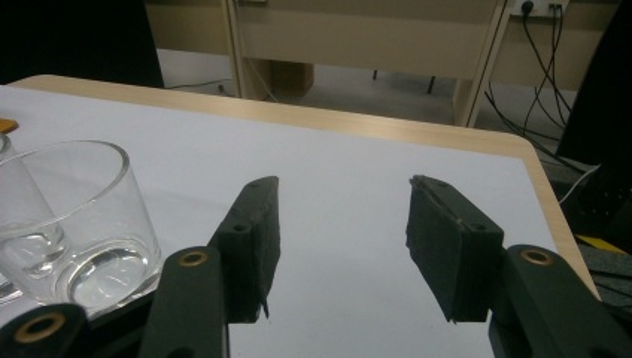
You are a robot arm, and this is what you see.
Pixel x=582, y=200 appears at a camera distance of 118.7 centimetres.
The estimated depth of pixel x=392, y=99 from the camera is 207.6 centimetres.
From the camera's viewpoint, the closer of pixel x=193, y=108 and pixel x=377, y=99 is pixel x=193, y=108.
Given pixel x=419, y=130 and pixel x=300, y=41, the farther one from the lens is pixel x=300, y=41.
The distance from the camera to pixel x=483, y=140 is 38.6 centimetres.
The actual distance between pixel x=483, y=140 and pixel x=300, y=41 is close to 135.2 centimetres.
